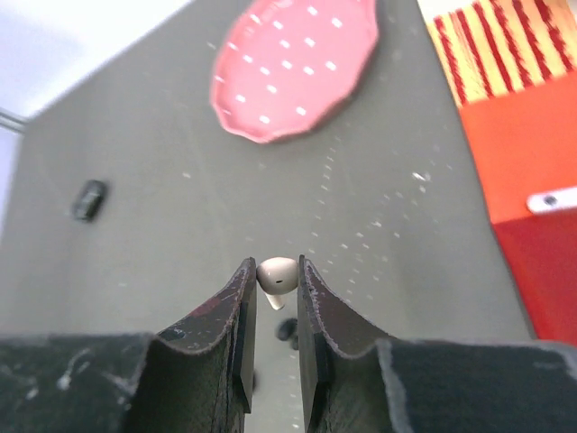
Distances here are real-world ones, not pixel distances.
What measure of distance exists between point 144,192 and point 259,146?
18.7 cm

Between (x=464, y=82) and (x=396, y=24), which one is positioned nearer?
(x=464, y=82)

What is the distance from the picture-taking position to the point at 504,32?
0.872 feet

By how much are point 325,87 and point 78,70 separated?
1.908ft

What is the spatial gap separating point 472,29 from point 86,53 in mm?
659

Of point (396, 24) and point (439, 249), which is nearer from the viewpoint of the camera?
point (439, 249)

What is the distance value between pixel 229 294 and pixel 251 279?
1.8cm

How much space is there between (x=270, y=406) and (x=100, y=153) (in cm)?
46.8

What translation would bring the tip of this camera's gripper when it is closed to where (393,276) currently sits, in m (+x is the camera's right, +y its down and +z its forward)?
(0.084, 0.023, 0.120)

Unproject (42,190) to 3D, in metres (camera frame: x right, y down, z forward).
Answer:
(-0.447, -0.052, 0.636)

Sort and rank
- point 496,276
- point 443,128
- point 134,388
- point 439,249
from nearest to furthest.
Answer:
point 134,388
point 496,276
point 439,249
point 443,128

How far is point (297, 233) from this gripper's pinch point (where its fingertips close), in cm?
17.6

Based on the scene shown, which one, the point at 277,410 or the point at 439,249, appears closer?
the point at 439,249

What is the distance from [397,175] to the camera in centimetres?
28.8

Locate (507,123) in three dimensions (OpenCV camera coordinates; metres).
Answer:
(0.156, -0.068, 0.249)

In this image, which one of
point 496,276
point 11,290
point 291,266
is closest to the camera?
point 291,266

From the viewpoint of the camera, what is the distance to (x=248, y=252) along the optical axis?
1.146 ft

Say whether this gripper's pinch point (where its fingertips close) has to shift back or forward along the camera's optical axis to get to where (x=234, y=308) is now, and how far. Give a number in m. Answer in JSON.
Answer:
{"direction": "back", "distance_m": 0.057}

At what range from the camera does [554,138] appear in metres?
0.23

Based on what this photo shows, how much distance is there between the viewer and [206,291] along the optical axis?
36.4 centimetres

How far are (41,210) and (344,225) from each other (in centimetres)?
58.2

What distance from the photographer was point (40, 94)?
732 mm

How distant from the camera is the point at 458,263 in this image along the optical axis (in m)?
0.25

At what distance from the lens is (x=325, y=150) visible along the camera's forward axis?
0.33m

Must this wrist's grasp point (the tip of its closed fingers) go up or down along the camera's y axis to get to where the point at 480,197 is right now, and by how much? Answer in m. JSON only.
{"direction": "up", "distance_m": 0.036}

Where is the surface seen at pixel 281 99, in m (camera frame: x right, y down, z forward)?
(-0.007, -0.124, 0.366)

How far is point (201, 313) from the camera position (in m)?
0.09
